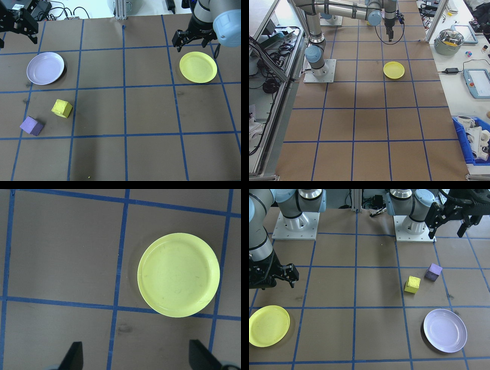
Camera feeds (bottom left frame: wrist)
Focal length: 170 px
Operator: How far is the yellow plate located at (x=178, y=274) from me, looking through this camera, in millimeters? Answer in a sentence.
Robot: The yellow plate located at (x=178, y=274) lies at roughly 394 mm from the camera.
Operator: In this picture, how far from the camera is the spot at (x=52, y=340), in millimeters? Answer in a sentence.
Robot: The distance from the camera to the spot at (x=52, y=340) is 392 mm.
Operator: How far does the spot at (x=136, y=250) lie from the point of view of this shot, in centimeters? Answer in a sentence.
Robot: The distance between the lens and the spot at (x=136, y=250) is 38.7 cm.
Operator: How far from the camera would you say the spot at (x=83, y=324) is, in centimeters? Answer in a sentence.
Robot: Measured from the camera, the spot at (x=83, y=324) is 39.3 cm away.
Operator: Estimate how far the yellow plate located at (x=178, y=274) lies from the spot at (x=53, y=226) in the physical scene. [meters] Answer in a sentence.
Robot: The vector from the spot at (x=53, y=226) to the yellow plate located at (x=178, y=274) has a length of 0.294 m.
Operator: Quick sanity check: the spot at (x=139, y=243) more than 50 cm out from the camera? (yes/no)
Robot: No.
